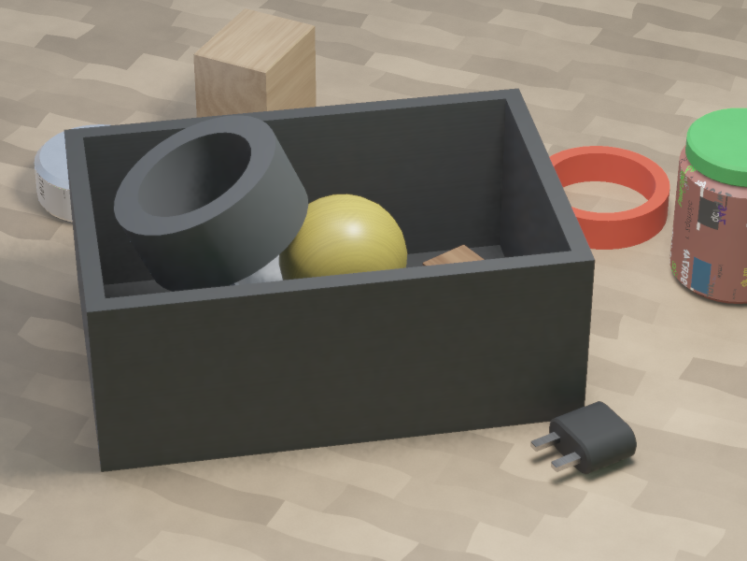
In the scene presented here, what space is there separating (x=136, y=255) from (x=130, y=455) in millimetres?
190

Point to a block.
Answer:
[256,66]

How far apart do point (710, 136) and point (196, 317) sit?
377 millimetres

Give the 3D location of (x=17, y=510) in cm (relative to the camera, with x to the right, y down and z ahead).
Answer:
(-21.1, 13.6, 134.1)

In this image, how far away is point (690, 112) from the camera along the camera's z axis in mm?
1706

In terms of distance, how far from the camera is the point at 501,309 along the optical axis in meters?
1.35

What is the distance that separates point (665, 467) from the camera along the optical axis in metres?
1.37

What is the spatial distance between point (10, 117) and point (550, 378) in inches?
20.61

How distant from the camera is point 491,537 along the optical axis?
52.08 inches

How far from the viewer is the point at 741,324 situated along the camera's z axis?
1.49 m

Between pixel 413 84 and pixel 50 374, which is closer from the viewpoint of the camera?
pixel 50 374

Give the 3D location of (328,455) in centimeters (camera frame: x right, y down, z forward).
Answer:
(-2.8, 10.7, 138.2)

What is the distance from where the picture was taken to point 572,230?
136.7 cm

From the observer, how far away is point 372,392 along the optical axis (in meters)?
1.37

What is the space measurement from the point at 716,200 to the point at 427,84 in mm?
345

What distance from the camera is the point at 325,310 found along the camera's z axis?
1.33 m

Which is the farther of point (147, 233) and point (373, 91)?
point (373, 91)

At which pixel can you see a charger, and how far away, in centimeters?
[588,438], 135.9 centimeters

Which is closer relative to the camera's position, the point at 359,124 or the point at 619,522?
the point at 619,522
